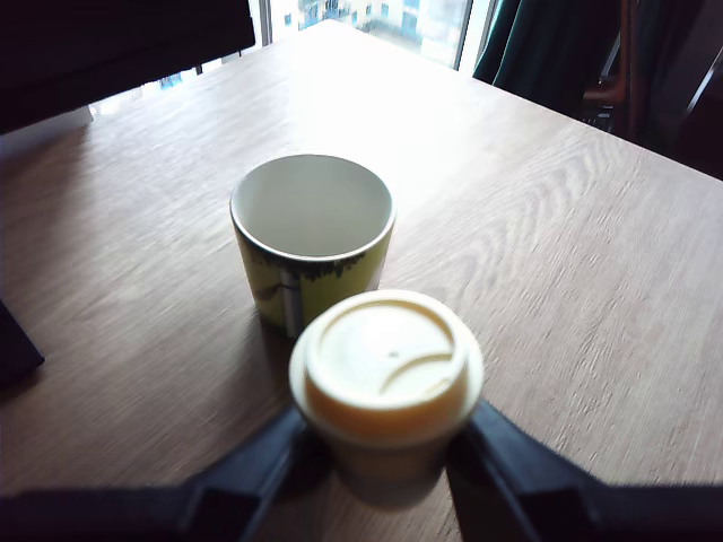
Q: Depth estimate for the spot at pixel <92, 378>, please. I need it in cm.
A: 27.1
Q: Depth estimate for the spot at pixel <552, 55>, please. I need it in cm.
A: 107.4
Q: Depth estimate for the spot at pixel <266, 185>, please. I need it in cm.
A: 28.1
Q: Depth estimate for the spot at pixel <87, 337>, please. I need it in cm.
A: 28.8
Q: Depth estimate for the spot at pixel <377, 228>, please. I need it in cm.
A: 28.3
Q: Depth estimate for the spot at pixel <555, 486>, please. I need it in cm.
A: 7.7
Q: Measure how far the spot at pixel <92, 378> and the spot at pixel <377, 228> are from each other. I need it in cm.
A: 17.1
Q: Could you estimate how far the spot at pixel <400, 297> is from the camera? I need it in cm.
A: 10.3
